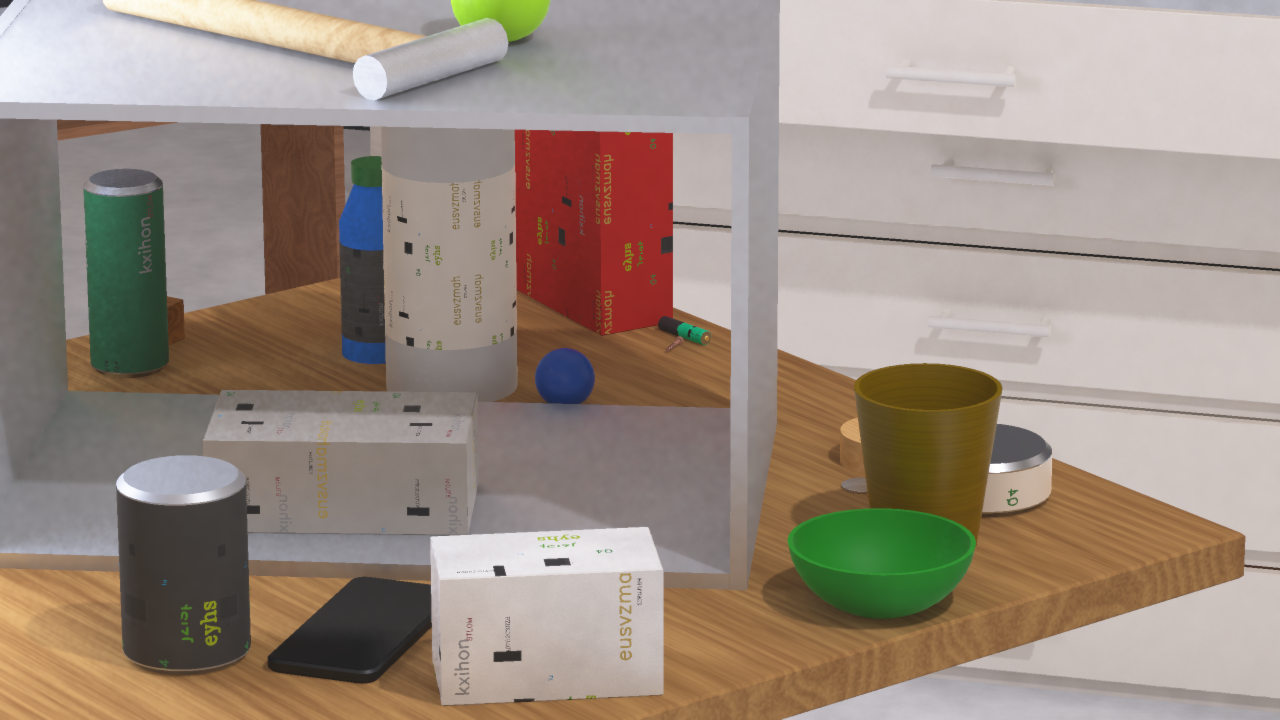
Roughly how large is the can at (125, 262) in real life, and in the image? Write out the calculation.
Physical size: about 14.1 cm
Edge pixels: (122, 169), (130, 377)
Size in the image = sqrt((130 - 122)^2 + (377 - 169)^2) = 208 px
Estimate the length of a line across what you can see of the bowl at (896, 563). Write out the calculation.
Physical size: about 10.4 cm
Edge pixels: (793, 563), (970, 563)
Size in the image = 970 - 793 = 177 px
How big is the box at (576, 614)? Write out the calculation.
Physical size: about 13.0 cm
Edge pixels: (432, 621), (662, 611)
Size in the image = sqrt((662 - 432)^2 + (621 - 611)^2) = 230 px
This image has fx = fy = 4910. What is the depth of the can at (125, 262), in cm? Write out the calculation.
Distance from the camera = focal length * physical size / size in the image = 4910 * 14.1 / 208 = 332.8 cm
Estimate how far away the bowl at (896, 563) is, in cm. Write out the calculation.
Distance from the camera = focal length * physical size / size in the image = 4910 * 10.4 / 177 = 288.5 cm
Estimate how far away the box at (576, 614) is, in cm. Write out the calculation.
Distance from the camera = focal length * physical size / size in the image = 4910 * 13.0 / 230 = 277.5 cm
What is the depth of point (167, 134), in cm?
625.8
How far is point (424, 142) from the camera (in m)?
3.195
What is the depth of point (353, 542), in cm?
298.5
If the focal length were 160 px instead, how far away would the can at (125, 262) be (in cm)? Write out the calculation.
Distance from the camera = focal length * physical size / size in the image = 160 * 14.1 / 208 = 10.8 cm
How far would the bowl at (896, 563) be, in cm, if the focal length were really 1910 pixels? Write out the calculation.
Distance from the camera = focal length * physical size / size in the image = 1910 * 10.4 / 177 = 112.2 cm
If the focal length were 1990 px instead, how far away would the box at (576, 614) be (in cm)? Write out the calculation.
Distance from the camera = focal length * physical size / size in the image = 1990 * 13.0 / 230 = 112.5 cm
